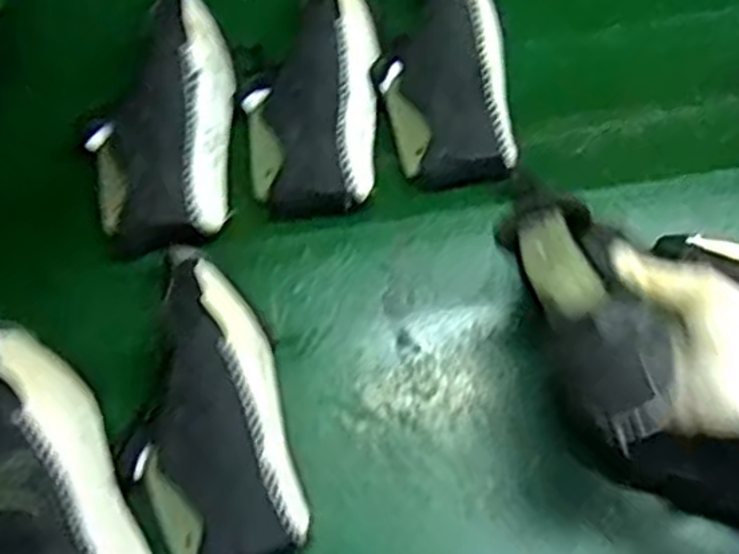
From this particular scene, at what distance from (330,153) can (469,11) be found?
206mm

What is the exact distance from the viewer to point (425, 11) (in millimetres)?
849

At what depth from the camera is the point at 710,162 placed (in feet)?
2.754

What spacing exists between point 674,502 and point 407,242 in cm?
34.7

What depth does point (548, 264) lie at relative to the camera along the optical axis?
531mm

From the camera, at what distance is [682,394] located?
21.51 inches

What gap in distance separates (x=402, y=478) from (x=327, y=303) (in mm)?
183

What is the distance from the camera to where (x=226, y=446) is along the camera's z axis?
740mm

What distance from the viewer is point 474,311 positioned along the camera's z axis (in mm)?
816

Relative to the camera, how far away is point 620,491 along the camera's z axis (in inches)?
29.67

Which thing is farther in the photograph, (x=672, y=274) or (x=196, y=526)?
(x=196, y=526)

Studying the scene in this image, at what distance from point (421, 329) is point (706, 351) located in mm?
327

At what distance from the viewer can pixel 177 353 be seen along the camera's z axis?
0.765 meters

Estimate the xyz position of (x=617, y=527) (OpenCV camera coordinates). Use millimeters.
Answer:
(221, 223, 743)

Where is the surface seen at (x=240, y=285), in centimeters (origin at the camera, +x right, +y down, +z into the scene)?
(-12.7, 0.8, 84.0)

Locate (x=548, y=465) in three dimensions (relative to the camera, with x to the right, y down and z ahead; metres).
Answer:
(0.165, 0.173, 0.770)

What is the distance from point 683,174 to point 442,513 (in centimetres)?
41.8

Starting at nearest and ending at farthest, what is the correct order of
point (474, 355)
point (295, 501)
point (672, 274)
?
point (672, 274) → point (295, 501) → point (474, 355)

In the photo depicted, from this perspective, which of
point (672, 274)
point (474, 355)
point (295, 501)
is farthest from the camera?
point (474, 355)

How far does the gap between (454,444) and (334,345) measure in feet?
0.487

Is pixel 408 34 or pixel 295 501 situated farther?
pixel 408 34

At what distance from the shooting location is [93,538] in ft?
2.359

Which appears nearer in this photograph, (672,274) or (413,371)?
(672,274)
